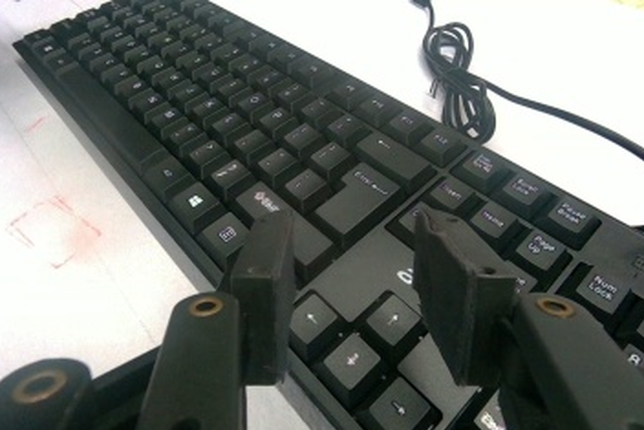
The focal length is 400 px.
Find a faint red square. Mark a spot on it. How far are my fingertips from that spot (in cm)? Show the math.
Where the fingertips would meet: at (351, 242), depth ≈ 11.2 cm
Faint red square: at (50, 229), depth ≈ 18.6 cm
Ahead = object depth - fingertip depth = 18.6 - 11.2 = 7.4 cm
Right of the fingertips ≈ -13.5 cm
Down from the fingertips ≈ -0.1 cm
Distance = √(ahead² + right² + down²) = √(7.4² + (-13.5)² + (-0.1)²) = 15.4 cm
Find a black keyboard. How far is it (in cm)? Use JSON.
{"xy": [240, 132], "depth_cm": 19.2}
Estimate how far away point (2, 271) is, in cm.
17.2
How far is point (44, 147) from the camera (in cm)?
22.3
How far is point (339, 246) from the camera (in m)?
0.152
